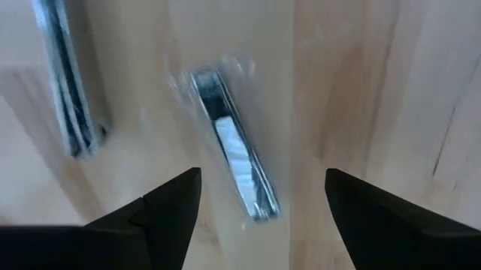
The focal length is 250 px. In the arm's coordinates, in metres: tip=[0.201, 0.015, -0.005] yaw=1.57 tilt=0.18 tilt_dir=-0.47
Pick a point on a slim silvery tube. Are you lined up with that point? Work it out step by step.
Slim silvery tube: pixel (234, 166)
Spot straight below the gripper: (265, 168)
Offset right in the image ≈ -0.015 m
Offset up in the image ≈ 0.000 m
Image right, in the arm's axes = (cos(yaw), sin(yaw)) = (cos(1.57), sin(1.57)) = (0.001, 1.000)
Image up, in the arm's axes = (-sin(yaw), cos(yaw)) = (-1.000, 0.001)
Move = offset right × image right + offset up × image up = -0.015 × (0.001, 1.000) + 0.000 × (-1.000, 0.001) = (0.000, -0.015) m
Target = tip + move = (0.201, 0.015) + (0.000, -0.015) = (0.201, 0.000) m
Length of the move = √(0.000² + (-0.015)²) = 0.015 m
Lined up (within 0.02 m)? 0.015 < 0.02, so yes
